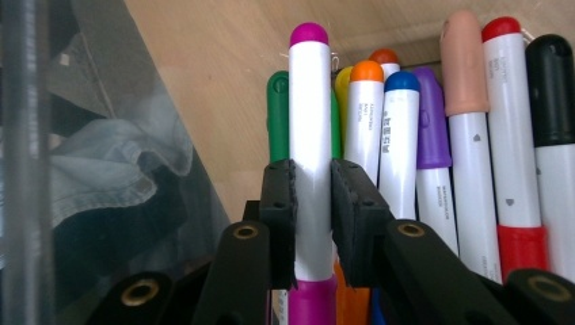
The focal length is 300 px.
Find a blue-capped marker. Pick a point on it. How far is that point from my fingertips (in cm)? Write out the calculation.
Where the fingertips would meet: pixel (310, 179), depth ≈ 11.2 cm
Blue-capped marker: pixel (398, 153), depth ≈ 13.1 cm
Ahead = object depth - fingertip depth = 13.1 - 11.2 = 1.9 cm
Right of the fingertips ≈ 4.0 cm
Down from the fingertips ≈ -1.0 cm
Total distance = √(ahead² + right² + down²) = √(1.9² + 4.0² + (-1.0)²) = 4.5 cm
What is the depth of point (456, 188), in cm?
13.1
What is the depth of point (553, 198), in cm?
12.0
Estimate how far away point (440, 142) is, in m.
0.130
